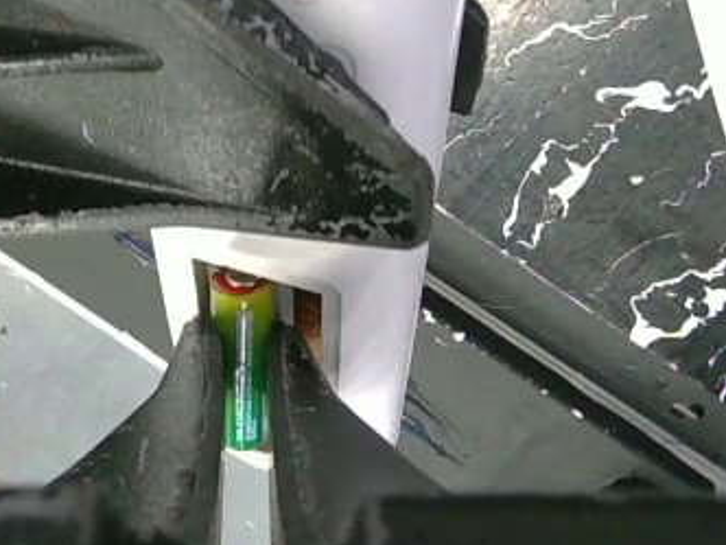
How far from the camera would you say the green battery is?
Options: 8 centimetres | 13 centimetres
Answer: 13 centimetres
